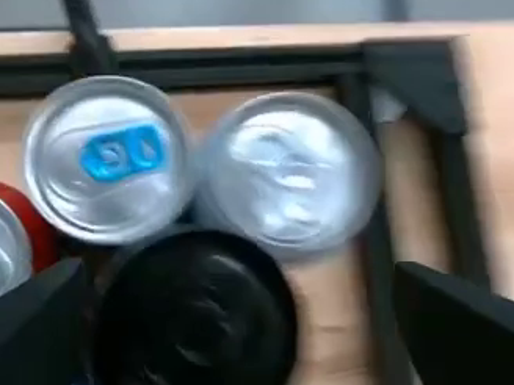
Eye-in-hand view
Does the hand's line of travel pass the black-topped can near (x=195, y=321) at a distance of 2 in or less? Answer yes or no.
yes
